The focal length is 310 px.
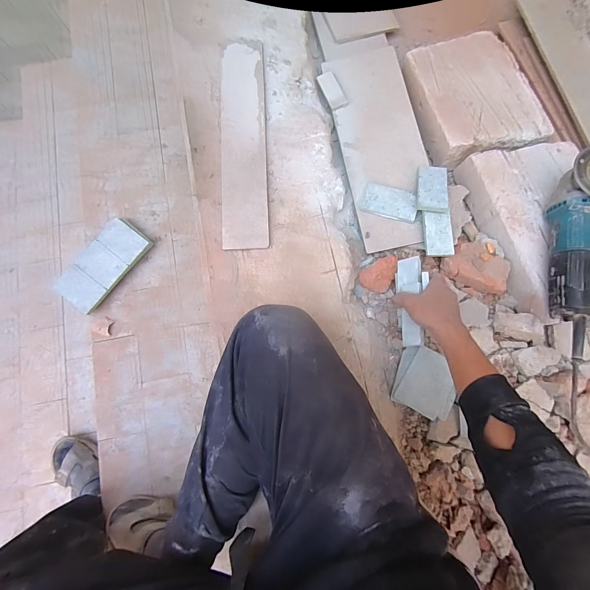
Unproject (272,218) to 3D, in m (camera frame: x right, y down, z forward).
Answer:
(-0.040, -0.136, 0.556)

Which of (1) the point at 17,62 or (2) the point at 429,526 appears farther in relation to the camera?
(1) the point at 17,62

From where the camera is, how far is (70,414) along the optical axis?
83.8cm

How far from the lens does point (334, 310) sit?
0.523 meters

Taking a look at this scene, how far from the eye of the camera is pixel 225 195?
1.828 feet

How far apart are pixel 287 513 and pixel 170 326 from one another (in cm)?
46.4

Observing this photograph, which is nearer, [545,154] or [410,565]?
[410,565]

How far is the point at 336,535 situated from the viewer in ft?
1.057

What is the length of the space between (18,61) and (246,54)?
0.984 meters

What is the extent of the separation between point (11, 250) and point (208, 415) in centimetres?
124.5

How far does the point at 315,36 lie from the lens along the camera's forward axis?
2.303 feet

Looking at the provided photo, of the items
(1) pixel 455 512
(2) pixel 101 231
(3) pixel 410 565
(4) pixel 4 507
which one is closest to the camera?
(3) pixel 410 565

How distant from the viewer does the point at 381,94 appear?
2.091ft

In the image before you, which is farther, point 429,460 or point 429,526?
point 429,460

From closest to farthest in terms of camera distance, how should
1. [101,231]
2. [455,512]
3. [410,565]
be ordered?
1. [410,565]
2. [455,512]
3. [101,231]

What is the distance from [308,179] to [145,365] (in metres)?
0.510

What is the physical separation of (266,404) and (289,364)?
0.053 metres

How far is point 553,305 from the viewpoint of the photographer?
49.6 cm

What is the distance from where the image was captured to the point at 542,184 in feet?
1.851

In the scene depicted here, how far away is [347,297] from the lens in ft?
1.753

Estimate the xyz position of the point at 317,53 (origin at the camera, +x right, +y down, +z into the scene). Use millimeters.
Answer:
(50, -547, 705)

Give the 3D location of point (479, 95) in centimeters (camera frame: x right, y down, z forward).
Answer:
(35.9, -38.6, 60.5)

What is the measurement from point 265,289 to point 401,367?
0.883ft
